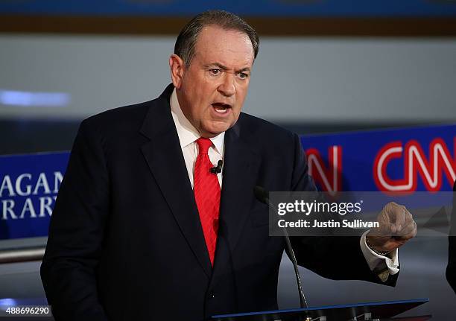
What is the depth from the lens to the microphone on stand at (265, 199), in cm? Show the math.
Opposite edges: (258, 186), (307, 305)
Real span parallel to the image plane ≈ 24.9 cm
Apparent span = √((307 - 258)² + (305 - 186)²) = 129 px
Focal length ≈ 4010 px
Depth = focal length × real span / apparent span = 4010 × 24.9 / 129 = 774.0 cm
